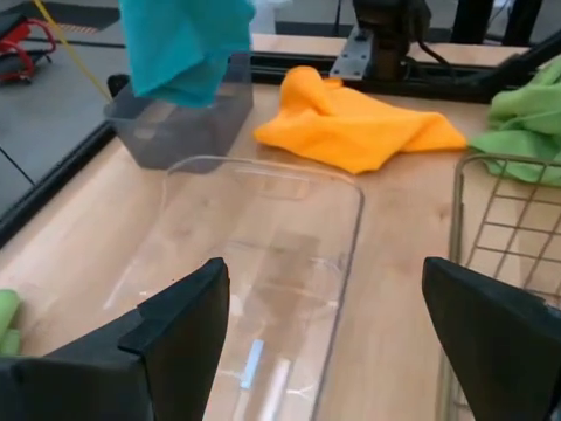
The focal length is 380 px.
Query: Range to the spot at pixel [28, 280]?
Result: The range from the camera to the spot at pixel [28, 280] is 40.4 centimetres.
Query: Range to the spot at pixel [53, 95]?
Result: The range from the camera to the spot at pixel [53, 95] is 276.7 centimetres.
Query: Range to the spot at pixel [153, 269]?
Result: The range from the camera to the spot at pixel [153, 269] is 39.4 centimetres.
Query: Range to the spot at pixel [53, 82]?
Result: The range from the camera to the spot at pixel [53, 82] is 292.1 centimetres.
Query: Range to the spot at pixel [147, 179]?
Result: The range from the camera to the spot at pixel [147, 179] is 49.6 centimetres.
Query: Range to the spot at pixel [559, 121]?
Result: The range from the camera to the spot at pixel [559, 121] is 37.3 centimetres.
